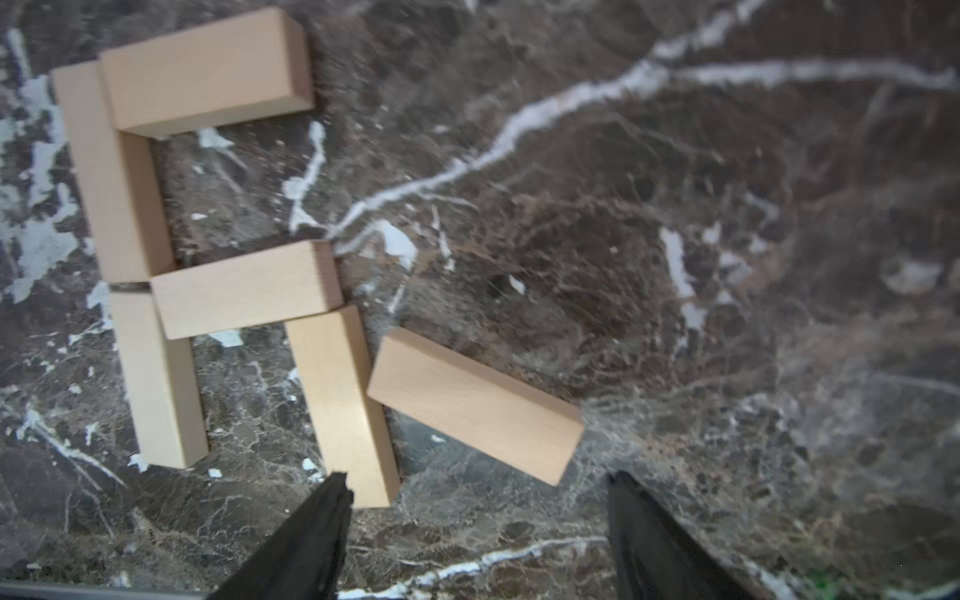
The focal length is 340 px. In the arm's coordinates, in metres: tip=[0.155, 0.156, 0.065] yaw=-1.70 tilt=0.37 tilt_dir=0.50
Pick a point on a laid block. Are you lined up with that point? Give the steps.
Laid block: at (508, 419)
Where the gripper would land: (503, 412)
Offset right in the image ~ 0.002 m
Offset up in the image ~ -0.003 m
Image right, in the arm's axes = (cos(yaw), sin(yaw)) = (cos(-1.70), sin(-1.70)) = (-0.129, -0.992)
Image up, in the arm's axes = (-sin(yaw), cos(yaw)) = (0.992, -0.129)
Move = offset right * image right + offset up * image up = 0.002 * (-0.129, -0.992) + (-0.003) * (0.992, -0.129) = (-0.003, -0.002) m
New position = tip + move = (0.155, 0.156) + (-0.003, -0.002) = (0.152, 0.154) m
Distance to move = sqrt((-0.003)**2 + (-0.002)**2) = 0.004 m
Lined up (within 0.02 m)? 0.004 < 0.02, so yes
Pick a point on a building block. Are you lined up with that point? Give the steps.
Building block: at (328, 344)
Where the gripper would land: (503, 412)
Offset right in the image ~ -0.078 m
Offset up in the image ~ 0.023 m
Image right, in the arm's axes = (cos(yaw), sin(yaw)) = (cos(-1.70), sin(-1.70)) = (-0.129, -0.992)
Image up, in the arm's axes = (-sin(yaw), cos(yaw)) = (0.992, -0.129)
Move = offset right * image right + offset up * image up = -0.078 * (-0.129, -0.992) + 0.023 * (0.992, -0.129) = (0.033, 0.074) m
New position = tip + move = (0.155, 0.156) + (0.033, 0.074) = (0.188, 0.230) m
Distance to move = sqrt(0.033**2 + 0.074**2) = 0.081 m
Lined up (within 0.02 m)? 0.081 >= 0.02, so no
